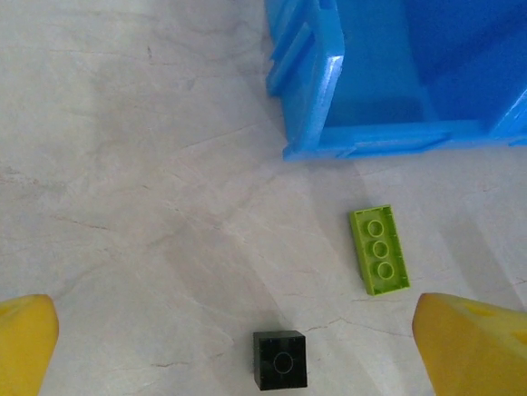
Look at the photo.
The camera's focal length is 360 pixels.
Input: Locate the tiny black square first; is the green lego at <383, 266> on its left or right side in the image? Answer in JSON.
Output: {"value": "right"}
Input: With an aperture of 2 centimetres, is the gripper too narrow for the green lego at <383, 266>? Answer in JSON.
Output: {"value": true}
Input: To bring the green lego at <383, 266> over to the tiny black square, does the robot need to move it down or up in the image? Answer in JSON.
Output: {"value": "down"}
